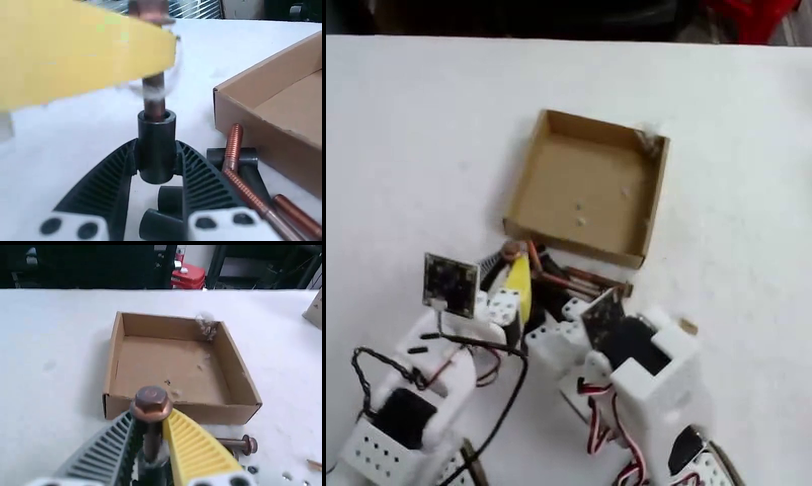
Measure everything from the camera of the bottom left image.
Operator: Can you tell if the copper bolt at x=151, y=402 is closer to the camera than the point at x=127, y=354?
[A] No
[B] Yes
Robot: B
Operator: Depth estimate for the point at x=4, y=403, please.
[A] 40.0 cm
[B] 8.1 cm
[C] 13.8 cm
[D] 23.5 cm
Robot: D
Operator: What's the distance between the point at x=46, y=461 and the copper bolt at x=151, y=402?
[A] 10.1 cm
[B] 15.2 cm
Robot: B
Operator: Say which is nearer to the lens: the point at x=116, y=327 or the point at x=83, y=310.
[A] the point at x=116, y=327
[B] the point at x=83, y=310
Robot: A
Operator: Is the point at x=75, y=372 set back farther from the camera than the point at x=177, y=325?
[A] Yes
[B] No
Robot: B
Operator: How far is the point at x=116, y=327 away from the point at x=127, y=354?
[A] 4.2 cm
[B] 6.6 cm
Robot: A
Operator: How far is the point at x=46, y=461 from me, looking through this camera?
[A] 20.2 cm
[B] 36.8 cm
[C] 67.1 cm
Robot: A
